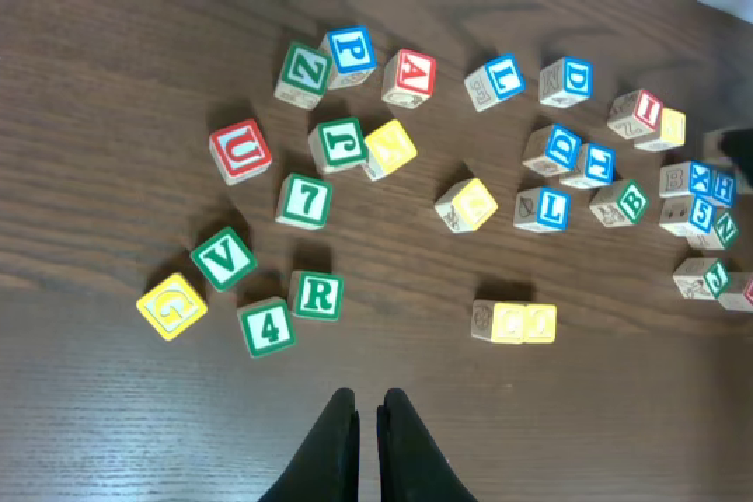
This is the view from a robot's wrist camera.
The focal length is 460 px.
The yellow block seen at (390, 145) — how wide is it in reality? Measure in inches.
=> 1.1 inches
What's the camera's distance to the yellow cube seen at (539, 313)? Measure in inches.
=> 14.2 inches
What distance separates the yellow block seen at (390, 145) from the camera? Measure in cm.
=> 32.1 centimetres
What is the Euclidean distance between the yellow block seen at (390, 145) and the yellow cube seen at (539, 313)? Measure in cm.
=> 17.7 centimetres
